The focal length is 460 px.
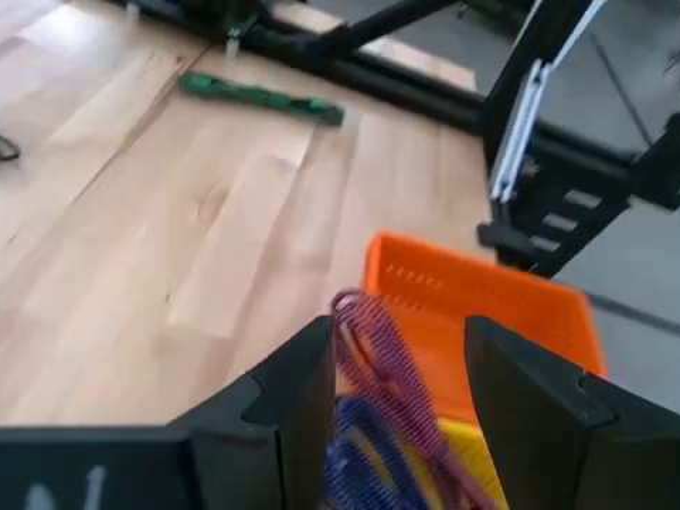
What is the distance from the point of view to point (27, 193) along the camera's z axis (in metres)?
0.32

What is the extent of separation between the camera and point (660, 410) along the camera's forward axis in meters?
0.06

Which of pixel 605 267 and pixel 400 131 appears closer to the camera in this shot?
pixel 400 131

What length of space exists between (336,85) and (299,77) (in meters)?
0.04

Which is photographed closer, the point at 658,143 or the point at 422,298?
the point at 422,298

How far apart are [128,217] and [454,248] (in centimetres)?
26.7

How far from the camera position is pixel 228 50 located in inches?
19.91

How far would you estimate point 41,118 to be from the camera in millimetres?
369

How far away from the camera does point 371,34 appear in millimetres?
487

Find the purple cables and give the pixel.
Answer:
(383, 371)

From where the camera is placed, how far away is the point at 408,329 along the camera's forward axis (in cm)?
31.6

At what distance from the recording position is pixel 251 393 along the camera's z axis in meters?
0.07

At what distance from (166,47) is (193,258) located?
28.4cm

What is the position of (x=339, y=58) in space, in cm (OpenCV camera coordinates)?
(0.0, -22.6, 52.9)

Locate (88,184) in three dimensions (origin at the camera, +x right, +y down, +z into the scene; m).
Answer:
(-0.182, -0.051, 0.340)

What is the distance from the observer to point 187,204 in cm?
35.5

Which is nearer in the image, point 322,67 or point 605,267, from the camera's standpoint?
point 322,67

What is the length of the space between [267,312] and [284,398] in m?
0.25
